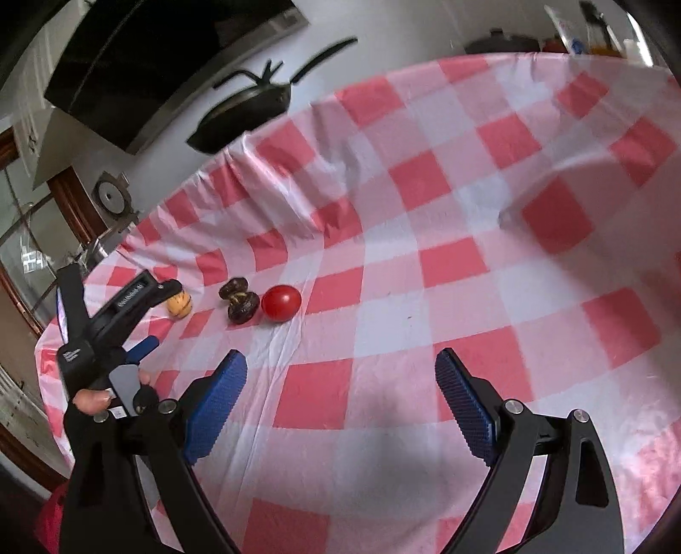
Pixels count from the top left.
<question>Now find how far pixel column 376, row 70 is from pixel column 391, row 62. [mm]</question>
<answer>about 62 mm</answer>
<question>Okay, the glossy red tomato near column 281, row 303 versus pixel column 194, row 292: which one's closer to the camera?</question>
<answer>the glossy red tomato near column 281, row 303</answer>
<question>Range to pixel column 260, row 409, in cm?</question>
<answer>about 17.9 cm</answer>
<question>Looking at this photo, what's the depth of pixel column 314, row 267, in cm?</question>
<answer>about 30.7 cm</answer>
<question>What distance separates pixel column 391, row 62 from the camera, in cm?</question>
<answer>about 60.0 cm</answer>
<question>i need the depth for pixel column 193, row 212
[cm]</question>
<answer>about 33.7 cm</answer>
